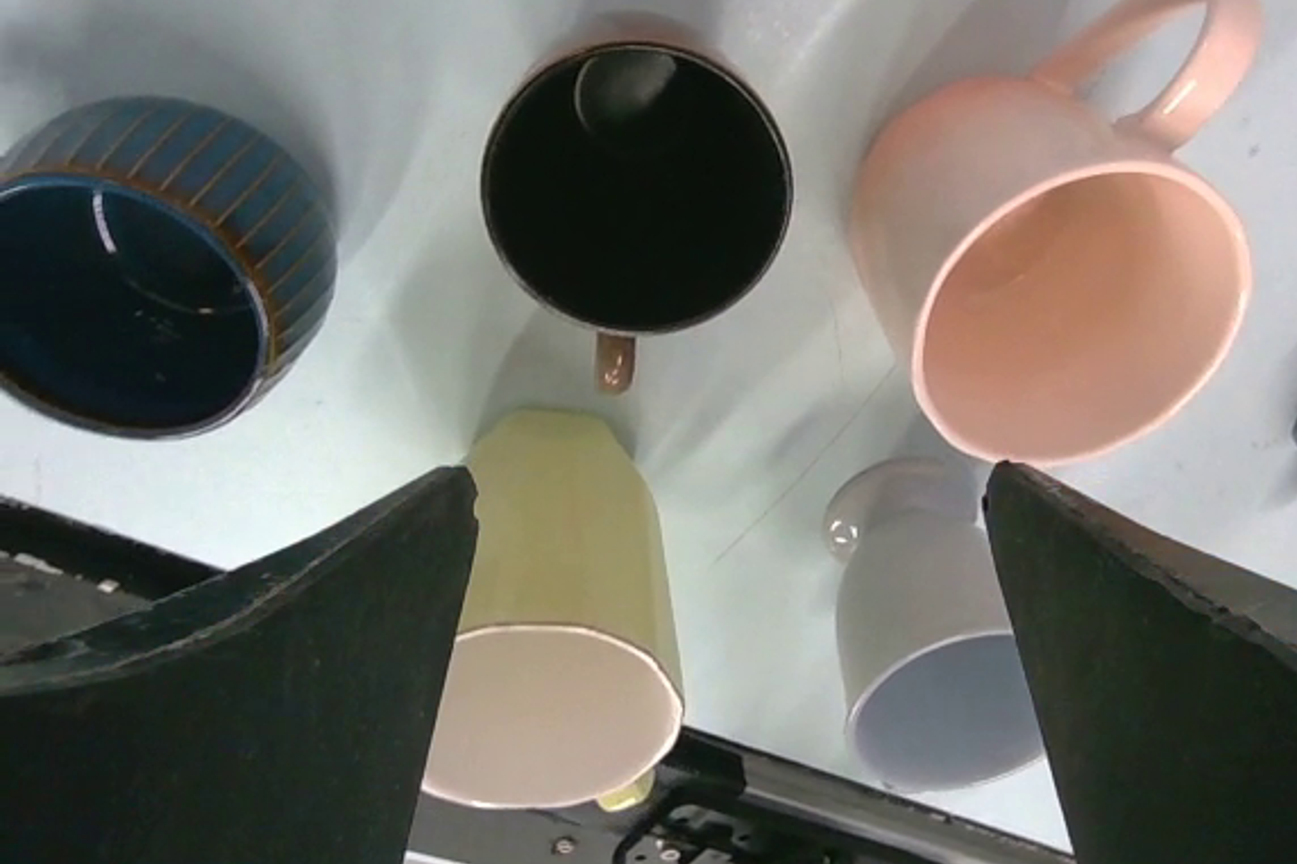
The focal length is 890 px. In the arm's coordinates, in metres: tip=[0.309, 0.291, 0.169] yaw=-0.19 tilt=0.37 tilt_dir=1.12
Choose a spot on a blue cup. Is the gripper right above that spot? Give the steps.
Blue cup: at (168, 246)
Going straight down, the gripper lands at: (702, 298)
Error right in the picture: about -0.155 m
Error up in the picture: about -0.008 m (as if seen from straight overhead; perspective puts the point's pixel above the landing spot)
Picture right, in the arm's axes = (cos(yaw), sin(yaw)) = (cos(-0.19), sin(-0.19)) = (0.982, -0.189)
Picture up, in the arm's axes = (-sin(yaw), cos(yaw)) = (0.189, 0.982)
Move = error right * picture right + error up * picture up = -0.155 * (0.982, -0.189) + (-0.008) * (0.189, 0.982) = (-0.154, 0.021) m
New position = tip + move = (0.309, 0.291) + (-0.154, 0.021) = (0.155, 0.312) m
Length of the move = sqrt((-0.154)^2 + 0.021^2) = 0.155 m
Lined up (within 0.02 m)? 0.155 >= 0.02, so no
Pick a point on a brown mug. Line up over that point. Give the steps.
Brown mug: at (638, 166)
Going straight down, the gripper lands at: (702, 298)
Error right in the picture: about -0.014 m
Error up in the picture: about 0.010 m
Picture right, in the arm's axes = (cos(yaw), sin(yaw)) = (cos(-0.19), sin(-0.19)) = (0.982, -0.189)
Picture up, in the arm's axes = (-sin(yaw), cos(yaw)) = (0.189, 0.982)
Move = error right * picture right + error up * picture up = -0.014 * (0.982, -0.189) + 0.010 * (0.189, 0.982) = (-0.012, 0.012) m
New position = tip + move = (0.309, 0.291) + (-0.012, 0.012) = (0.297, 0.303) m
Length of the move = sqrt((-0.012)^2 + 0.012^2) = 0.017 m
Lined up to begin with (within 0.02 m)? 0.017 < 0.02, so yes
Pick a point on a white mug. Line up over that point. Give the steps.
White mug: at (939, 706)
Going straight down, the gripper lands at: (702, 298)
Error right in the picture: about 0.083 m
Error up in the picture: about -0.178 m
Picture right, in the arm's axes = (cos(yaw), sin(yaw)) = (cos(-0.19), sin(-0.19)) = (0.982, -0.189)
Picture up, in the arm's axes = (-sin(yaw), cos(yaw)) = (0.189, 0.982)
Move = error right * picture right + error up * picture up = 0.083 * (0.982, -0.189) + (-0.178) * (0.189, 0.982) = (0.048, -0.190) m
New position = tip + move = (0.309, 0.291) + (0.048, -0.190) = (0.357, 0.101) m
Length of the move = sqrt(0.048^2 + (-0.190)^2) = 0.196 m
Lined up to begin with (within 0.02 m)? 0.196 >= 0.02, so no
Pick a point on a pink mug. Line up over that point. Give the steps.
Pink mug: at (1055, 275)
Going straight down, the gripper lands at: (702, 298)
Error right in the picture: about 0.120 m
Error up in the picture: about -0.030 m (as if seen from straight overhead; perspective puts the point's pixel above the landing spot)
Picture right, in the arm's axes = (cos(yaw), sin(yaw)) = (cos(-0.19), sin(-0.19)) = (0.982, -0.189)
Picture up, in the arm's axes = (-sin(yaw), cos(yaw)) = (0.189, 0.982)
Move = error right * picture right + error up * picture up = 0.120 * (0.982, -0.189) + (-0.030) * (0.189, 0.982) = (0.112, -0.052) m
New position = tip + move = (0.309, 0.291) + (0.112, -0.052) = (0.421, 0.239) m
Length of the move = sqrt(0.112^2 + (-0.052)^2) = 0.123 m
Lined up to begin with (within 0.02 m)? 0.123 >= 0.02, so no
